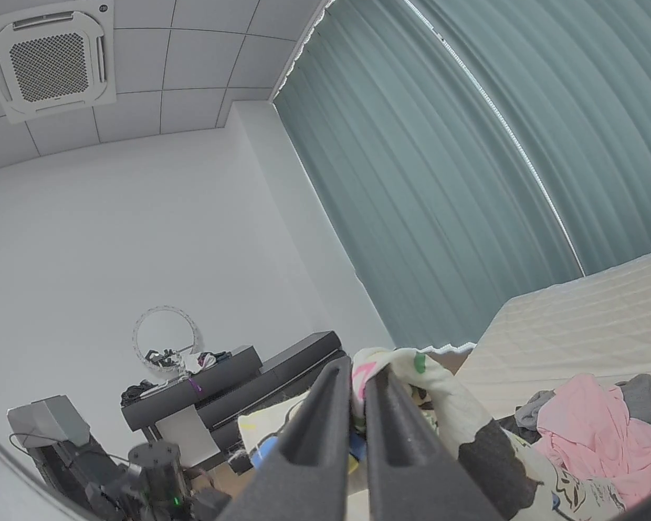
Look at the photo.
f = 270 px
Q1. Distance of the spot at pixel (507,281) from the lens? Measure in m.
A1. 1.42

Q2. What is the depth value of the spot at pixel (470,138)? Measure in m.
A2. 1.29

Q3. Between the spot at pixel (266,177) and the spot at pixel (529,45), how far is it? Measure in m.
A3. 2.15

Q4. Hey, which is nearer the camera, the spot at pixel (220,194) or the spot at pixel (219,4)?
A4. spot at pixel (219,4)

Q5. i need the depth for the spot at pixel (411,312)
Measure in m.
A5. 2.14

